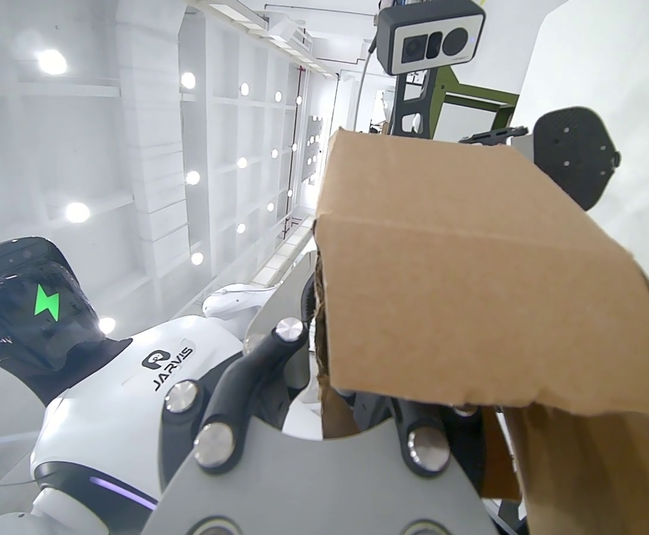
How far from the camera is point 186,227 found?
4773 millimetres

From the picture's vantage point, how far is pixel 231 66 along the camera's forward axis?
14.649 feet

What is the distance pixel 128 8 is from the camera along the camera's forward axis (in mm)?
3073

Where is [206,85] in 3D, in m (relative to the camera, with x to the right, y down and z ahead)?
(-1.822, -2.778, 4.101)

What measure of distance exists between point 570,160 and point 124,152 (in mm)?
5034

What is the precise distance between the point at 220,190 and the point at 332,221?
18.195 ft

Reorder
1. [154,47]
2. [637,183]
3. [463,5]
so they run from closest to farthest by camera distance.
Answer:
[463,5]
[637,183]
[154,47]

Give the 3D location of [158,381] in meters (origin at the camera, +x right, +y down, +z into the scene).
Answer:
(-0.212, 0.146, 0.368)

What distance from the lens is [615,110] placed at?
265 mm

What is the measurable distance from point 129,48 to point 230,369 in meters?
4.928

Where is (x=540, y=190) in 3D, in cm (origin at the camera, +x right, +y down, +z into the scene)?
(6.4, -2.3, 7.7)

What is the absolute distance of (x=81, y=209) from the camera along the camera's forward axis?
360.2 cm

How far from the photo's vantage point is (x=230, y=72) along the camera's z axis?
4492mm

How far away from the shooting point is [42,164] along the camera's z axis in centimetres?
311.1

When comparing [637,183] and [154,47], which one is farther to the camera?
[154,47]

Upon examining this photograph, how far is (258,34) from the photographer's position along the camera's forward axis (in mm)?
4333

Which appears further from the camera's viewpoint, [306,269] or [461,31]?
[461,31]

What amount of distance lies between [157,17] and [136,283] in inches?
147.41

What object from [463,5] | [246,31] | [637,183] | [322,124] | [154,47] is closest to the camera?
[463,5]

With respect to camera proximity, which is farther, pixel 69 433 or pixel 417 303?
pixel 69 433

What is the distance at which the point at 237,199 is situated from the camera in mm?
5542

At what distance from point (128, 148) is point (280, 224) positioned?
3.590m

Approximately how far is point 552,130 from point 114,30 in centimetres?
511.8
